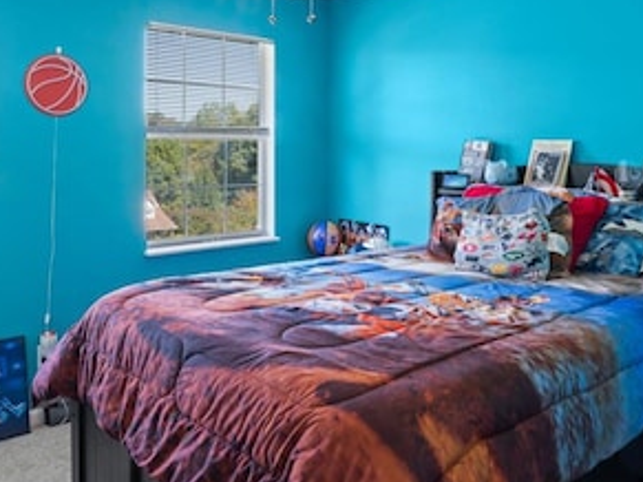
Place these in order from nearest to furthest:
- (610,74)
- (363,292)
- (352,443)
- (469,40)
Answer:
(352,443) → (363,292) → (610,74) → (469,40)

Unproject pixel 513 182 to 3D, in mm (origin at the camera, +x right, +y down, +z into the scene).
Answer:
(1102, -348, 3544)

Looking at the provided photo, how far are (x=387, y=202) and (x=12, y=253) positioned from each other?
2.36 metres

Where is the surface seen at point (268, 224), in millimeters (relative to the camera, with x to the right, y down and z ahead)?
(-378, -144, 4600)

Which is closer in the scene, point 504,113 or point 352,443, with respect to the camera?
point 352,443

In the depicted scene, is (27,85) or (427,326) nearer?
(427,326)

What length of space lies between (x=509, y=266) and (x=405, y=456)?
150 cm

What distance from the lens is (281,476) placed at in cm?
138

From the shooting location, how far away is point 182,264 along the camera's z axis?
4.10 metres

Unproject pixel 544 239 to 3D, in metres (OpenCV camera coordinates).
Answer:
(0.95, -0.02, 2.66)

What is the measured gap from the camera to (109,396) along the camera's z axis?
2022mm

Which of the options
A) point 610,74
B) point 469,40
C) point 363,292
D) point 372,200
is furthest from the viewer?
point 372,200

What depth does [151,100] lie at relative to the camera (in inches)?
152

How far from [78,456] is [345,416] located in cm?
141

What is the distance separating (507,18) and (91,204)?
266 cm

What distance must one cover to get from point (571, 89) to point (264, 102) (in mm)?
2116

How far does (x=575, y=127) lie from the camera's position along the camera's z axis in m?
3.32

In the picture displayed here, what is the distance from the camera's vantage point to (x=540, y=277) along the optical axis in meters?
2.58

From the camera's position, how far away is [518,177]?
11.6ft

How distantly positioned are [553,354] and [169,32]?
123 inches

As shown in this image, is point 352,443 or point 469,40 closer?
point 352,443

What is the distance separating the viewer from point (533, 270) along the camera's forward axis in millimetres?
2618

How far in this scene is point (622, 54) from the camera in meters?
3.08
